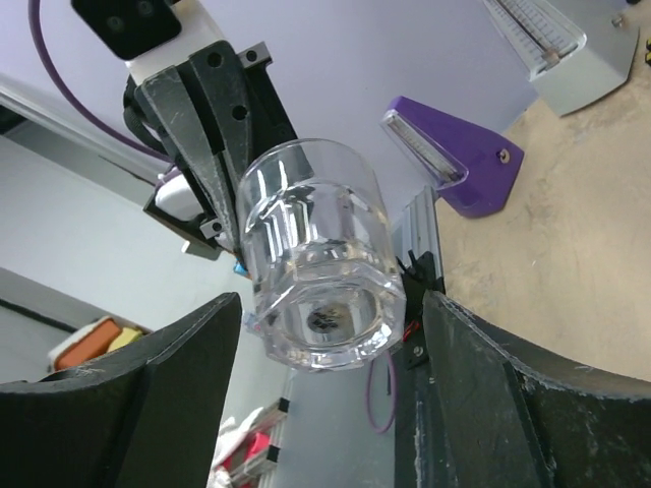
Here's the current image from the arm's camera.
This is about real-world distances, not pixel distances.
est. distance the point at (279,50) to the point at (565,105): 0.442 m
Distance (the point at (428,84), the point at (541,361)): 0.670 m
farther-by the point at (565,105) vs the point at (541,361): 0.428 m
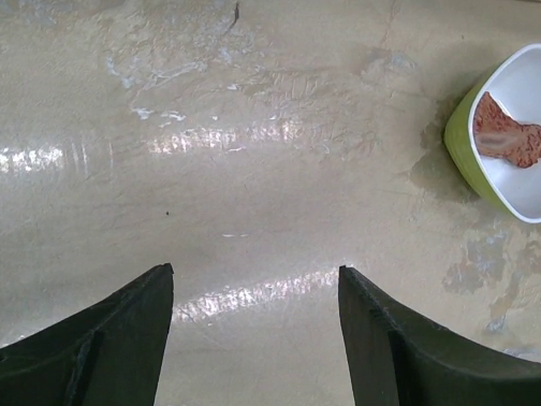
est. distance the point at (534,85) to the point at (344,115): 0.141 m
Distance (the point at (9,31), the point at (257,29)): 0.131 m
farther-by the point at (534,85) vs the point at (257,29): 0.038 m
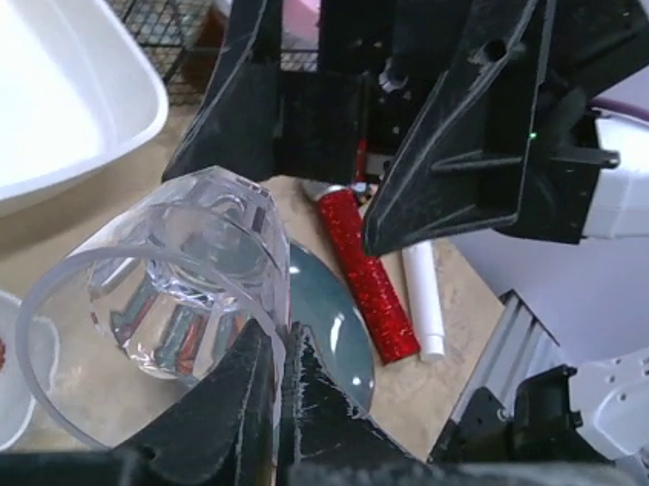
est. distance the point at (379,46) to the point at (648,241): 0.579 m
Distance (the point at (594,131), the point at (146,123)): 0.324 m
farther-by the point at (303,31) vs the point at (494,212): 0.357 m
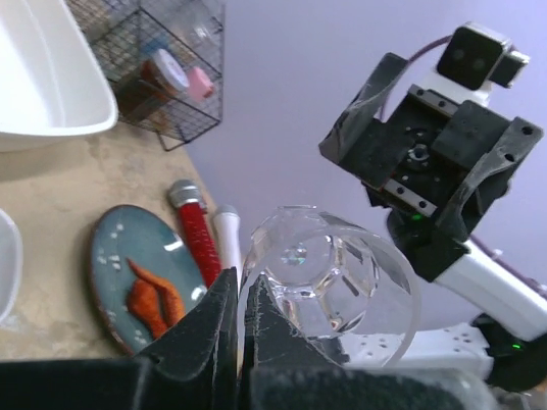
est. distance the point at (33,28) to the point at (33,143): 0.202 m
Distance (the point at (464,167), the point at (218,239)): 0.495 m
